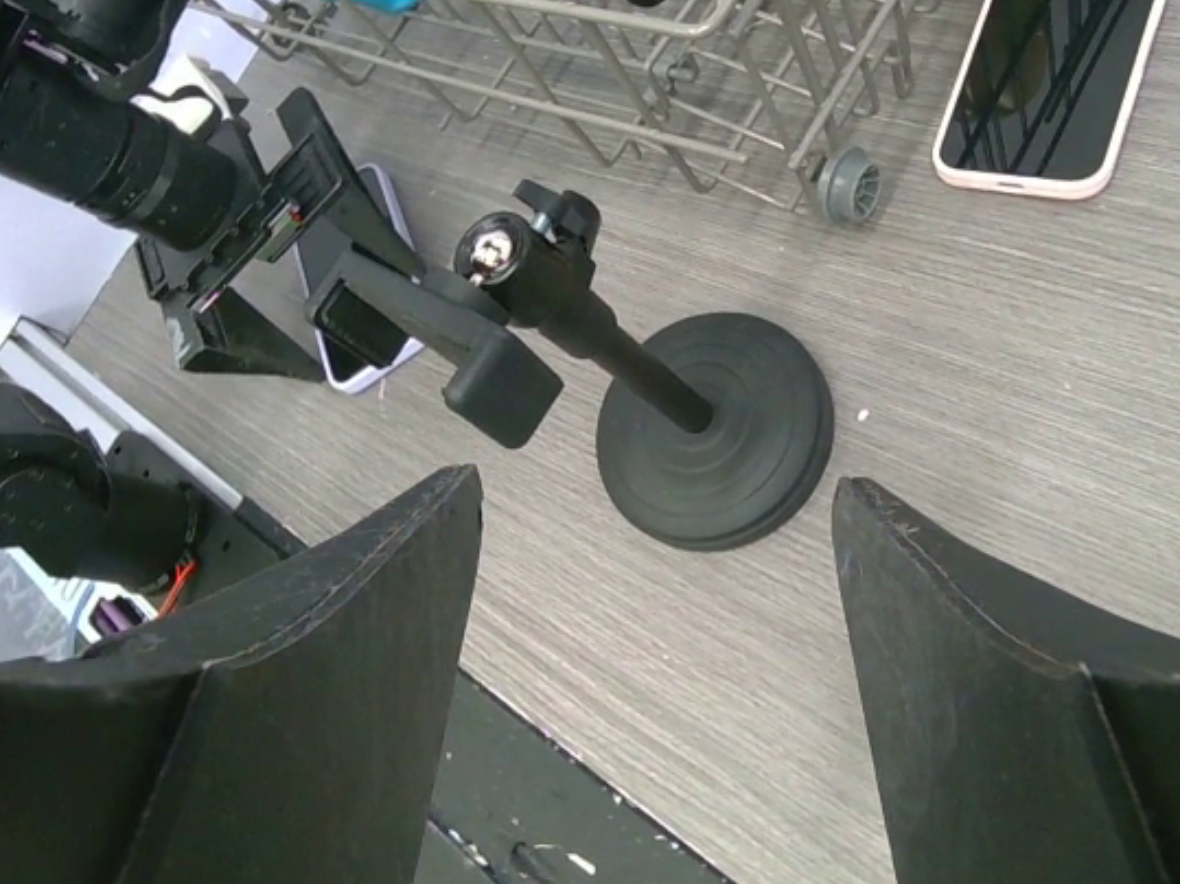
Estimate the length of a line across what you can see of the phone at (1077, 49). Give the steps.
Real size ≈ 7.8 cm
Endpoints: (979, 19), (1143, 69)
Size in the image = √((1143 - 979)² + (69 - 19)²) = 171 px
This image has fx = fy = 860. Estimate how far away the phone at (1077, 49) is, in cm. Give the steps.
Distance = focal length · real size / size in the image = 860 · 7.8 / 171 = 39.2 cm
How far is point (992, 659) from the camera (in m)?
0.078
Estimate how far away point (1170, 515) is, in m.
0.310
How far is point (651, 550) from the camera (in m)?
0.390
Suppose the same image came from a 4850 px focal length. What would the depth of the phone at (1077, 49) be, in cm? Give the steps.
Distance = focal length · real size / size in the image = 4850 · 7.8 / 171 = 221.2 cm
